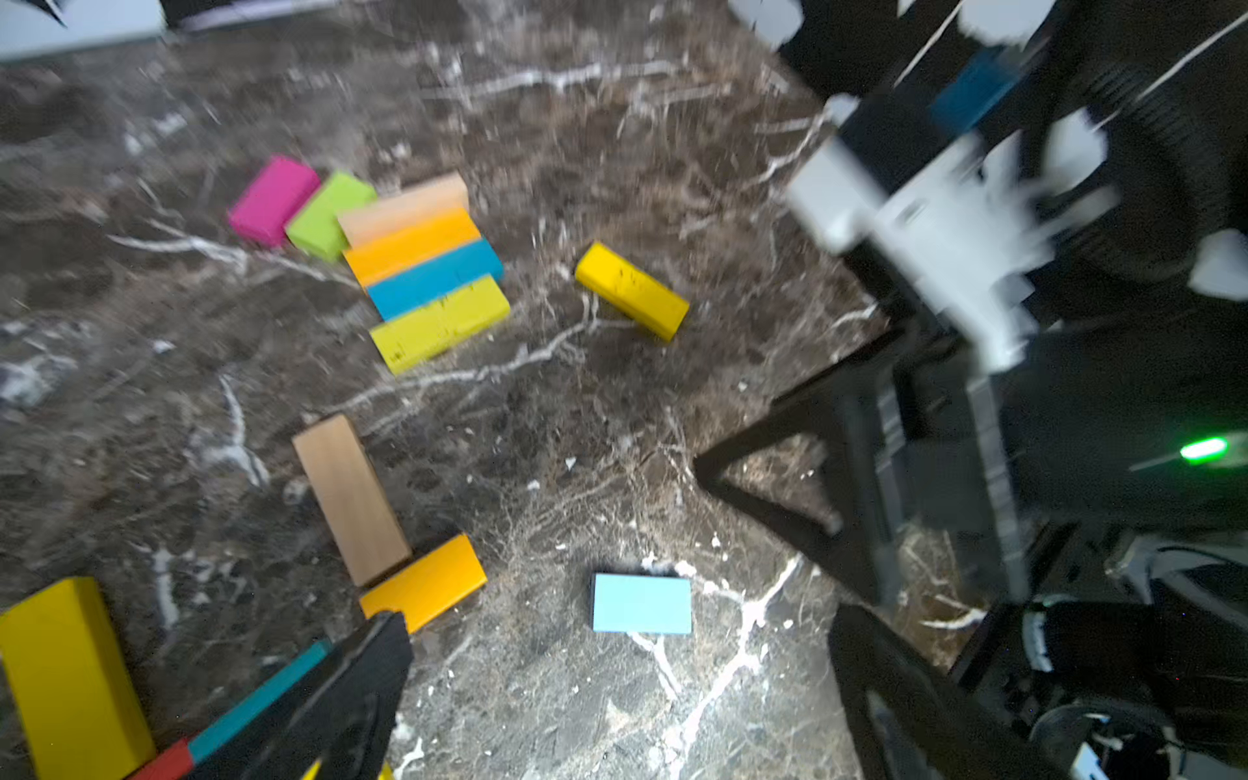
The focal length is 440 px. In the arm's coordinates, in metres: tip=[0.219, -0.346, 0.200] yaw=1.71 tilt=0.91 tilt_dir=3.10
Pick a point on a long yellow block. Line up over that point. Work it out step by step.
Long yellow block: at (608, 274)
Going straight down, the gripper lands at: (544, 602)
Error right in the image: about 0.036 m
Error up in the image: about 0.217 m
Image right, in the arm's axes = (cos(yaw), sin(yaw)) = (cos(1.71), sin(1.71)) = (-0.139, 0.990)
Image up, in the arm's axes = (-sin(yaw), cos(yaw)) = (-0.990, -0.139)
Move = error right * image right + error up * image up = 0.036 * (-0.139, 0.990) + 0.217 * (-0.990, -0.139) = (-0.220, 0.005) m
Goal = tip + move = (0.219, -0.346) + (-0.220, 0.005) = (-0.001, -0.341) m
Distance to move = sqrt((-0.220)^2 + 0.005^2) = 0.220 m
Already lined up (within 0.02 m)? 0.220 >= 0.02, so no
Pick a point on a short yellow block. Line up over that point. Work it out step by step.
Short yellow block: at (435, 583)
Going straight down, the gripper lands at: (544, 602)
Error right in the image: about -0.060 m
Error up in the image: about 0.009 m
Image right, in the arm's axes = (cos(yaw), sin(yaw)) = (cos(1.71), sin(1.71)) = (-0.139, 0.990)
Image up, in the arm's axes = (-sin(yaw), cos(yaw)) = (-0.990, -0.139)
Move = error right * image right + error up * image up = -0.060 * (-0.139, 0.990) + 0.009 * (-0.990, -0.139) = (-0.001, -0.061) m
Goal = tip + move = (0.219, -0.346) + (-0.001, -0.061) = (0.218, -0.407) m
Distance to move = sqrt((-0.001)^2 + (-0.061)^2) = 0.061 m
Already lined up (within 0.02 m)? 0.061 >= 0.02, so no
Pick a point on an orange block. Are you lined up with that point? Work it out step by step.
Orange block: at (387, 255)
Going straight down, the gripper lands at: (544, 602)
Error right in the image: about -0.123 m
Error up in the image: about 0.209 m
Image right, in the arm's axes = (cos(yaw), sin(yaw)) = (cos(1.71), sin(1.71)) = (-0.139, 0.990)
Image up, in the arm's axes = (-sin(yaw), cos(yaw)) = (-0.990, -0.139)
Move = error right * image right + error up * image up = -0.123 * (-0.139, 0.990) + 0.209 * (-0.990, -0.139) = (-0.190, -0.151) m
Goal = tip + move = (0.219, -0.346) + (-0.190, -0.151) = (0.029, -0.497) m
Distance to move = sqrt((-0.190)^2 + (-0.151)^2) = 0.243 m
Lined up (within 0.02 m)? 0.243 >= 0.02, so no
